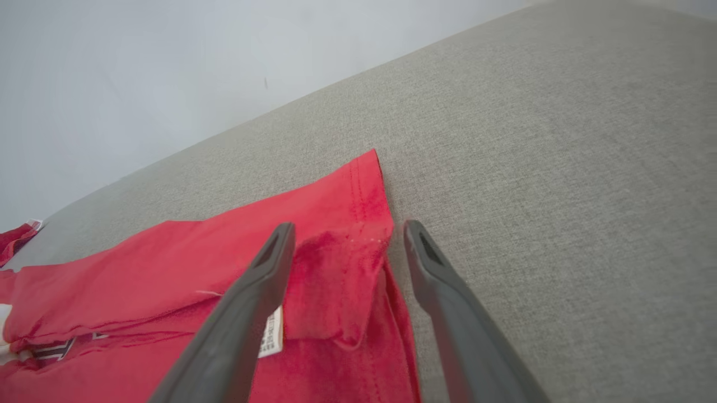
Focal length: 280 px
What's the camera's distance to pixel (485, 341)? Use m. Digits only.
0.06
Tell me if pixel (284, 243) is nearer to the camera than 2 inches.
No
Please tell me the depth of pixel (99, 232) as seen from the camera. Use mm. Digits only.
289
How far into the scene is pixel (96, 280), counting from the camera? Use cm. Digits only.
20
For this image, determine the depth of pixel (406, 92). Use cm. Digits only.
25
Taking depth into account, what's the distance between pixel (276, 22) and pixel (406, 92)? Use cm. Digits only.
33
